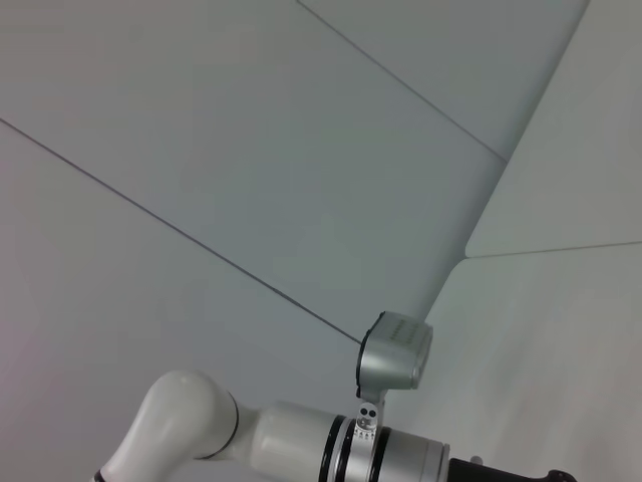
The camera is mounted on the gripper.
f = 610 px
Prompt: what is distance of pixel <211, 177> to the camera
Report lengths in centimeters.
Response: 87.4 cm

Prompt: How much distance lies between pixel <211, 177> and pixel <122, 30>, point to point, in centimeters?
Response: 23.1 cm

Prompt: Estimate the camera's range to pixel <432, 144>. Report lengths in centimeters.
Response: 98.4 cm

Prompt: Which of these two is further from the camera: pixel <456, 68>, pixel <90, 181>?
Response: pixel <456, 68>

Prompt: I need the actual distance from pixel <456, 68> to pixel <432, 144>, not the on-screen one. Report lengths in centimeters.
Response: 13.1 cm

Prompt: How far from pixel <316, 173> is pixel <577, 104>, in centimeters?
Response: 39.5 cm

Prompt: Check whether the distance from the camera to pixel <122, 30> exceeds 40 cm. True or false?
Response: true

